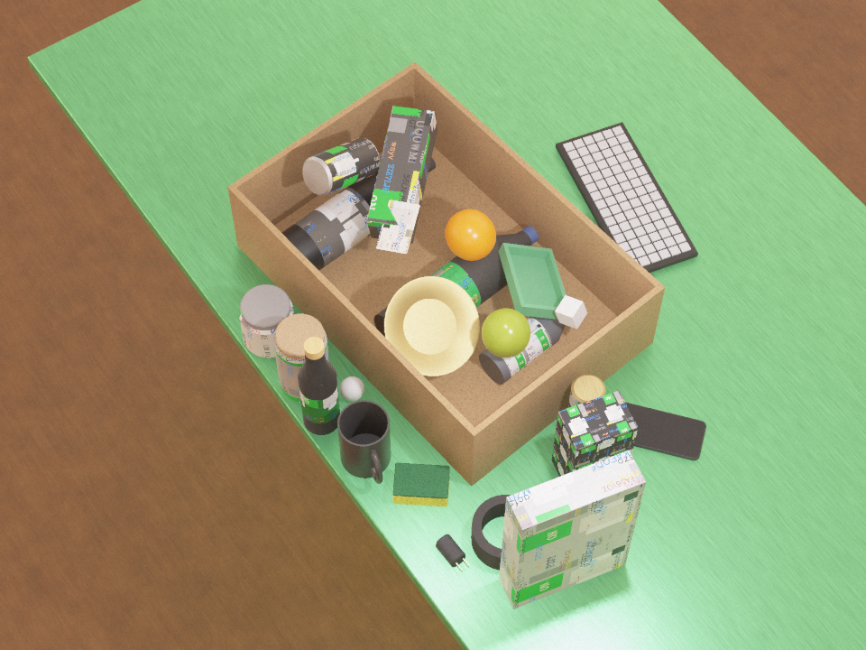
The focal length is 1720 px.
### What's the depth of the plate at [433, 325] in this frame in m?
2.75 m

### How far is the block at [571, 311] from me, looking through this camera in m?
2.70 m

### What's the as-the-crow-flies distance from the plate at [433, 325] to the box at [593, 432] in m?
0.35 m

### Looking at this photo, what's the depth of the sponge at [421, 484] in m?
2.66 m

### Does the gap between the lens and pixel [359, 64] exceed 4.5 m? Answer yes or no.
no

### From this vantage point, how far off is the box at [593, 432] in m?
2.56 m

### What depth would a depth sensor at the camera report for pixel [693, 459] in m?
2.71 m

